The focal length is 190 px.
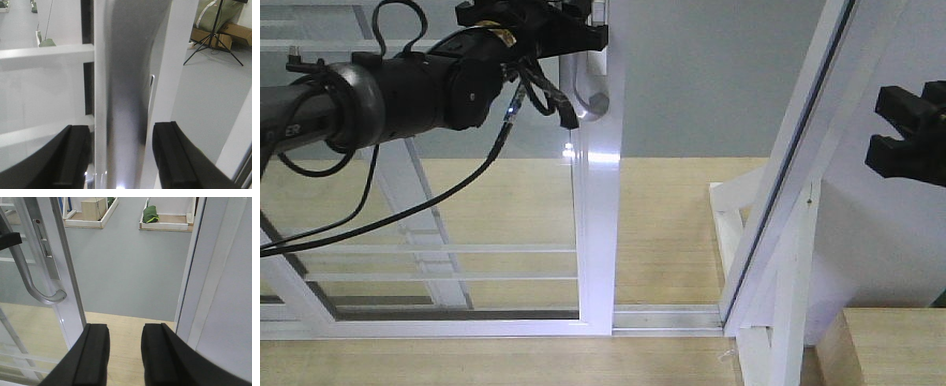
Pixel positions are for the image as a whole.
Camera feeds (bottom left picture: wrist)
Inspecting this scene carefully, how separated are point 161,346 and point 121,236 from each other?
249.1cm

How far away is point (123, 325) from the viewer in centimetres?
136.7

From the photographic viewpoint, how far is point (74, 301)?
50.7 cm

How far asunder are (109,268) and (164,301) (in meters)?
0.67

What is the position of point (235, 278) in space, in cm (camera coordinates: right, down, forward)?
(22.3, -1.4, 40.0)

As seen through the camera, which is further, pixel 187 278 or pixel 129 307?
pixel 129 307

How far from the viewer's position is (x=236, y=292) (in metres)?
0.42

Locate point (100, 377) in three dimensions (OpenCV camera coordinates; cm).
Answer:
(-1.0, 3.5, 7.4)

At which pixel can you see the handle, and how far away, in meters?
(30, 284), 0.433 meters

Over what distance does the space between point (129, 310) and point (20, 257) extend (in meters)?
1.15

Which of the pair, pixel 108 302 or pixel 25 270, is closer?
pixel 25 270

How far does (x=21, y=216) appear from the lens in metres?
0.37

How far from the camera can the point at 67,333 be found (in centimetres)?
67.5

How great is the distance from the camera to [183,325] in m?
0.50

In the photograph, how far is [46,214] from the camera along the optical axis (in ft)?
1.20

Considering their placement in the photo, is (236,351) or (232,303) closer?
(232,303)

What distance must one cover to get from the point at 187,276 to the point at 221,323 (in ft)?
0.52

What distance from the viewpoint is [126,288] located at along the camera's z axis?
5.551 ft
